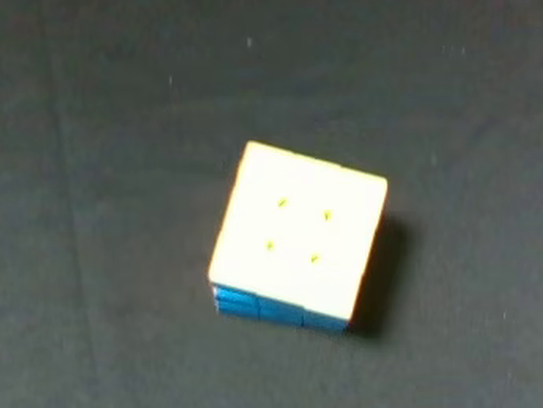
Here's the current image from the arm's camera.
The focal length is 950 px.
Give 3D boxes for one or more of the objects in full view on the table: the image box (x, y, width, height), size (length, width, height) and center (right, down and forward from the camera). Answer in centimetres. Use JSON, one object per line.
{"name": "rubik's cube", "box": [208, 142, 179, 189], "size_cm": [6.1, 5.7, 5.2], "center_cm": [0.8, 1.9, 39.2]}

